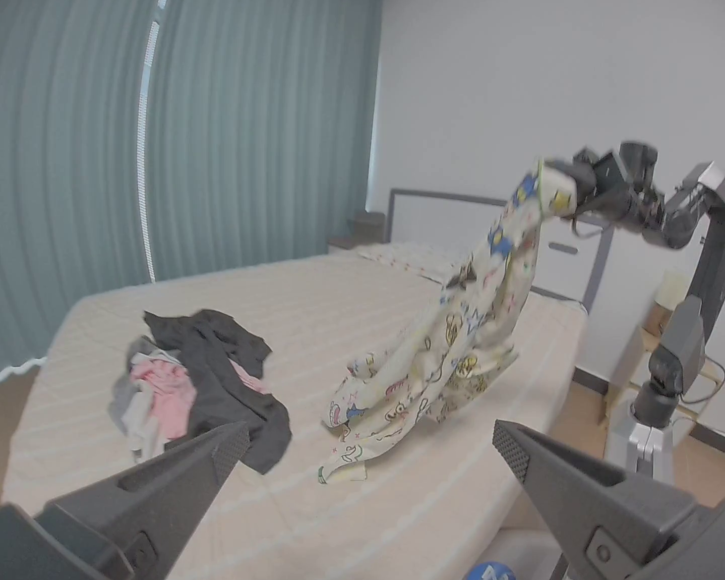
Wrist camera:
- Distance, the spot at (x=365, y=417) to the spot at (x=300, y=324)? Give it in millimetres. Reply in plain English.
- The direct distance between the spot at (x=365, y=417) and the spot at (x=300, y=324) works out to 483 millimeters.
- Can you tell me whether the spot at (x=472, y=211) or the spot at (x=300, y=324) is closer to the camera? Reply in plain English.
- The spot at (x=472, y=211) and the spot at (x=300, y=324) differ in depth, and the closer of them is the spot at (x=300, y=324).
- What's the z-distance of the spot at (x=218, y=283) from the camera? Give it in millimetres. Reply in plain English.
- The scene depth at the spot at (x=218, y=283) is 1123 millimeters.
